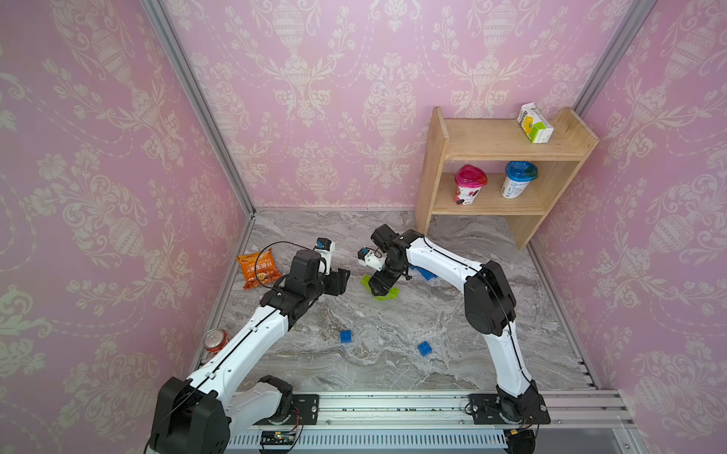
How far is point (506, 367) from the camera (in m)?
0.616
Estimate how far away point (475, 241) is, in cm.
112.1
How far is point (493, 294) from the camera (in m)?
0.590
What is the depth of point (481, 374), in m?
0.813
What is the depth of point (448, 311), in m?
0.937
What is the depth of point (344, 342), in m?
0.870
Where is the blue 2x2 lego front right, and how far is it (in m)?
(425, 349), 0.839 m
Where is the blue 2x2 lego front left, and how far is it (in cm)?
(346, 336), 86.8 cm
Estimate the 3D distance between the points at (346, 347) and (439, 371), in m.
0.284
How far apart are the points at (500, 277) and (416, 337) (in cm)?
40.7
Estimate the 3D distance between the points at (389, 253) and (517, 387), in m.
0.419
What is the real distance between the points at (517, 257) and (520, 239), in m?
0.069
